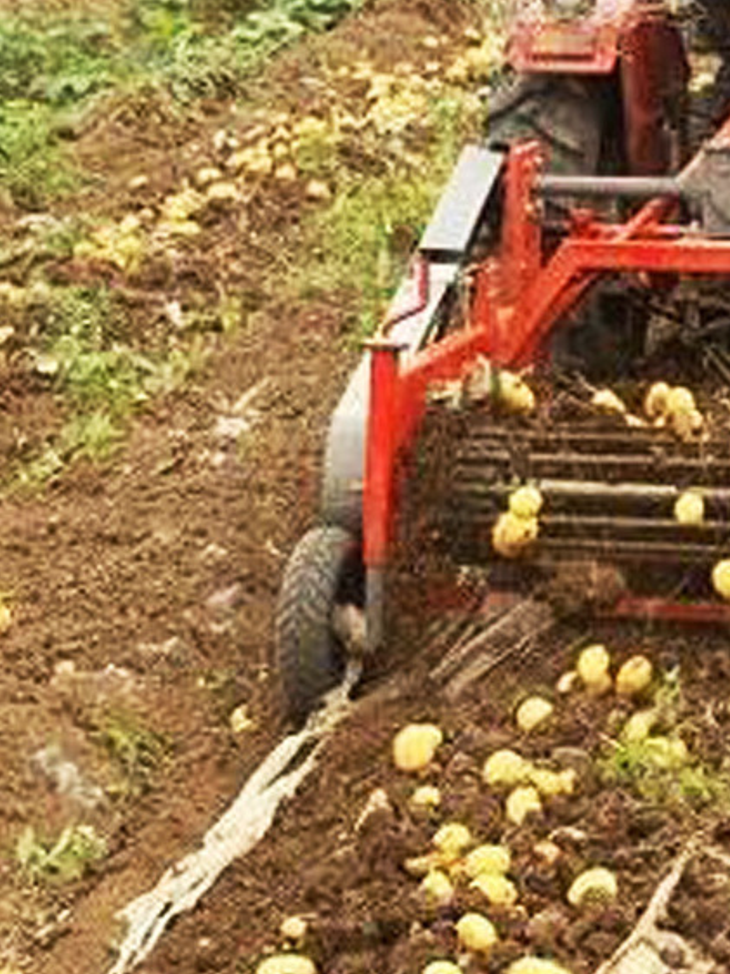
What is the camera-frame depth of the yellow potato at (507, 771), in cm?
672.3
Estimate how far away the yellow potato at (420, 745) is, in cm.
690.2
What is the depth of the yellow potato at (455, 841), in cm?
637.1
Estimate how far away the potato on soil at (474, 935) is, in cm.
593.8
